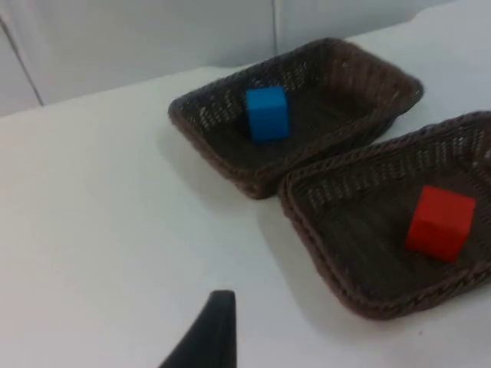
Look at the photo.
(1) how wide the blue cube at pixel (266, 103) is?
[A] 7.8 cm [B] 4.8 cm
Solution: B
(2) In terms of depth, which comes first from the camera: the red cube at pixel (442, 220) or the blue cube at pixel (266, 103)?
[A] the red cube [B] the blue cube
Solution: A
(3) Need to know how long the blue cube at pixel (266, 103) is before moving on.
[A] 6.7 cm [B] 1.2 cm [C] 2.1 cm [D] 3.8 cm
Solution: A
